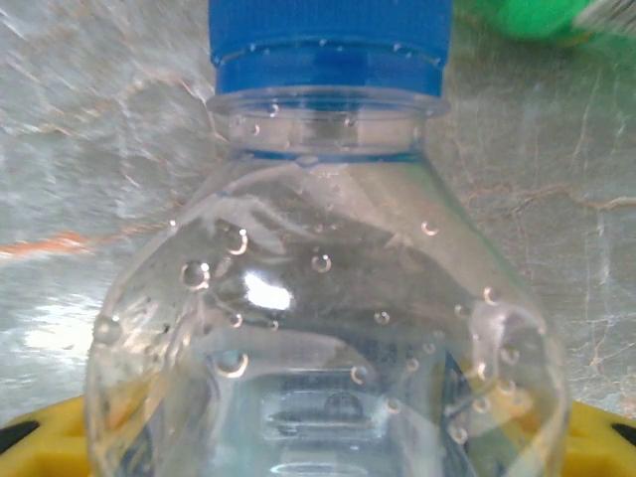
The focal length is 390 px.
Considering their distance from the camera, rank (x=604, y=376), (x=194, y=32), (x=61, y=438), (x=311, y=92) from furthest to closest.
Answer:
(x=604, y=376) → (x=194, y=32) → (x=311, y=92) → (x=61, y=438)

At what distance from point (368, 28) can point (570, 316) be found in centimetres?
10.9

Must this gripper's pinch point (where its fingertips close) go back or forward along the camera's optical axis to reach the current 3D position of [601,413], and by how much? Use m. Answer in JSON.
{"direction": "back", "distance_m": 0.026}

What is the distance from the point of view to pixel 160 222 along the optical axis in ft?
0.363

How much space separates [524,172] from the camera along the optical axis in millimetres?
117

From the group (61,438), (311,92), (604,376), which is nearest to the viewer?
(61,438)

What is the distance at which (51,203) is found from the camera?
10.8 cm

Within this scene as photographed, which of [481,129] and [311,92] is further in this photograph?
[481,129]

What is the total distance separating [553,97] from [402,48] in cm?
6.1

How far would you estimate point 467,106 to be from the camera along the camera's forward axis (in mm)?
113

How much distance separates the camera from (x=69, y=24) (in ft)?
0.334

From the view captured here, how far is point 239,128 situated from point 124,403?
0.209ft

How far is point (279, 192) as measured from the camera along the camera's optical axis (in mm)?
95

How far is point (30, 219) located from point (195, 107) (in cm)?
5.6

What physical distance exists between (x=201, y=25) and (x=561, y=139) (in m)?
0.109

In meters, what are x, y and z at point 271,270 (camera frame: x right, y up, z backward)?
(-0.012, -0.008, -0.089)

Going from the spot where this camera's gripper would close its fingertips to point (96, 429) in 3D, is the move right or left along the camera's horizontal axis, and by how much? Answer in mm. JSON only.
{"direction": "left", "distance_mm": 38}

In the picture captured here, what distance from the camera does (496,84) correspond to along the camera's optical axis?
11.2cm

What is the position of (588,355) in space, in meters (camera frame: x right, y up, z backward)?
(0.088, -0.040, -0.127)

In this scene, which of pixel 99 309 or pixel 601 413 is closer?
pixel 601 413

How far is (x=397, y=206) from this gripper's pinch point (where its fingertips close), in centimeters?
4.7

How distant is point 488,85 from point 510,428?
9.1 centimetres

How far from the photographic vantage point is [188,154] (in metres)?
0.109

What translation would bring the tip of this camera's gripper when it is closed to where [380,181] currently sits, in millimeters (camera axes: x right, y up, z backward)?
(14, 48, -2)

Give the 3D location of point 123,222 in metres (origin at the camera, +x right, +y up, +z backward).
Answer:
(-0.057, 0.004, -0.110)

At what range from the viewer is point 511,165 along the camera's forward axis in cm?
11.6

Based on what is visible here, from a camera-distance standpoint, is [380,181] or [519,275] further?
[519,275]
